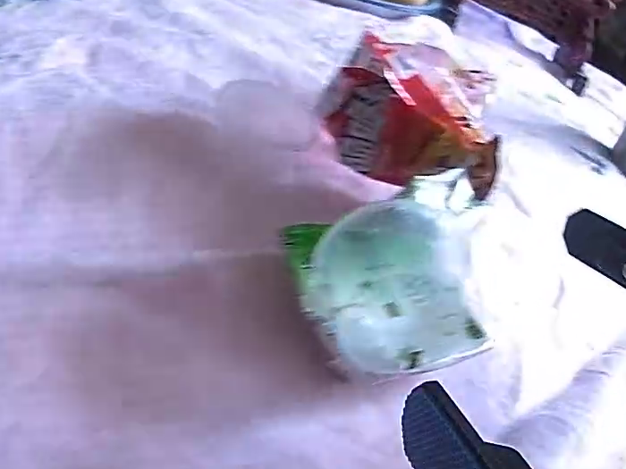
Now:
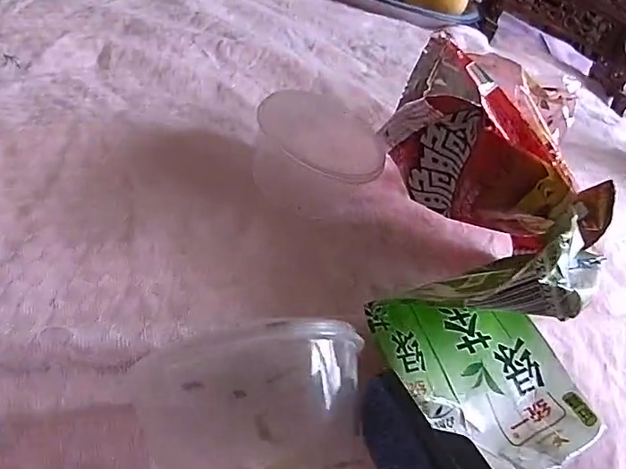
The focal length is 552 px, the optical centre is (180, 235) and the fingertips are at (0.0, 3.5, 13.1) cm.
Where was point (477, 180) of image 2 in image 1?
[393, 144]
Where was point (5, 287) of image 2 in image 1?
[20, 231]
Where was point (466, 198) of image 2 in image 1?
[385, 160]
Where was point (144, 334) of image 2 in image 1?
[126, 259]
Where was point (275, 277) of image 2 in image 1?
[229, 225]
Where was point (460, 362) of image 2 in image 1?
[359, 277]
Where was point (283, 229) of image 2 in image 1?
[238, 189]
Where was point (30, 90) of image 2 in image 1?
[33, 83]
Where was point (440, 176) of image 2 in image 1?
[363, 142]
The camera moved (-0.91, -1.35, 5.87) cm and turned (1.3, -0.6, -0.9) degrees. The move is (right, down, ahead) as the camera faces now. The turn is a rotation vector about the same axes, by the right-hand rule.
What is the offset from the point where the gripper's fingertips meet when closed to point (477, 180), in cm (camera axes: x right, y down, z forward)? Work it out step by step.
Same point in image 1: (393, 144)
Lens distortion: too large to triangulate
Depth ≈ 18.0 cm
Right of the camera ≈ 10.8 cm
Down from the camera ≈ -2.0 cm
From the fingertips = (right, down, depth) − fingertips = (10.8, -2.0, 18.0) − (0.0, 3.5, 13.1) = (10.8, -5.5, 4.9) cm
Between the fingers? no
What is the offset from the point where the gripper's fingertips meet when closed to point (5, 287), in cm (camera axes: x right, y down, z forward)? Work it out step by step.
Same point in image 1: (20, 231)
Lens distortion: small
With the camera's turn undone = (20, 231) rotated by (-1.3, 0.6, 0.9) degrees = (26, 241)
Shift in y = 241 − 287 = -46 px
Pixels from centre = 241 − 235 = 6 px
Depth = (focal length × move down − pixels from centre × move ahead) / shift = (552 × (-1.35) − 6 × 5.87) / (-46) = (-745.2 − 35.22) / (-46) = -780.42 / (-46) = 17.0 cm
Right of the camera ≈ -5.6 cm
Down from the camera ≈ 1.7 cm
From the fingertips = (right, down, depth) − fingertips = (-5.6, 1.7, 17.0) − (0.0, 3.5, 13.1) = (-5.6, -1.8, 3.9) cm
Between the fingers? no
